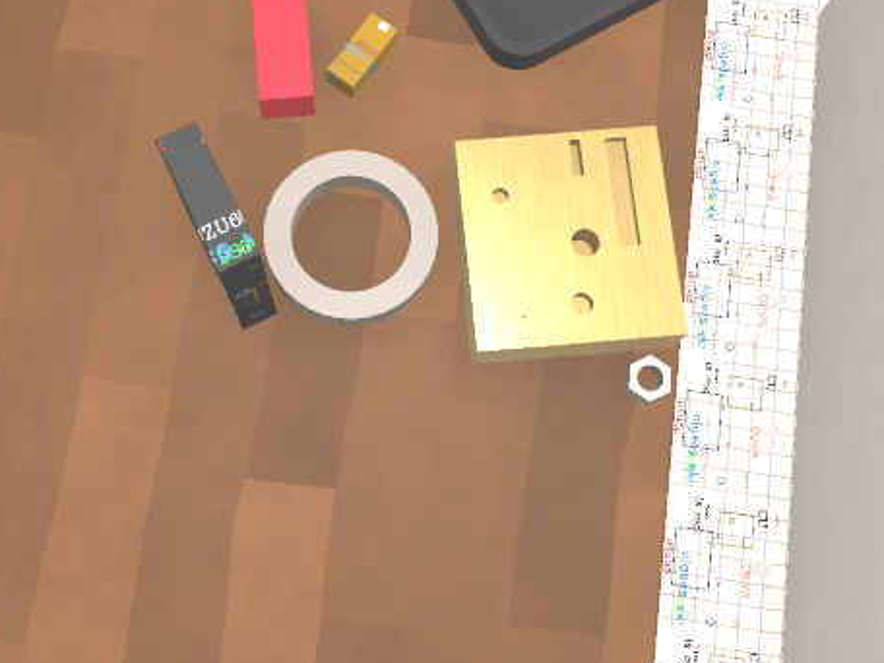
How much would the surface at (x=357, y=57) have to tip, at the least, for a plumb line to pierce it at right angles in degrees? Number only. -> 1
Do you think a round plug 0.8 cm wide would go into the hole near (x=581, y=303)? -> Yes.
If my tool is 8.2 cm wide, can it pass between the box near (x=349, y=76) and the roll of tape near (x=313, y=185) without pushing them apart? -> No.
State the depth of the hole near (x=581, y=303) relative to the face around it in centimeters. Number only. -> 1.1
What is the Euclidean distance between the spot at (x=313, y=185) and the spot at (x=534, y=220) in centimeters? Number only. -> 14.2
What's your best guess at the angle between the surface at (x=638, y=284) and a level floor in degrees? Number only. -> 0
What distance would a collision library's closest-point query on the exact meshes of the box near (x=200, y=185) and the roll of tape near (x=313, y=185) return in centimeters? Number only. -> 0.8
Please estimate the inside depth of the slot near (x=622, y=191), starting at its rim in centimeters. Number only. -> 0.7
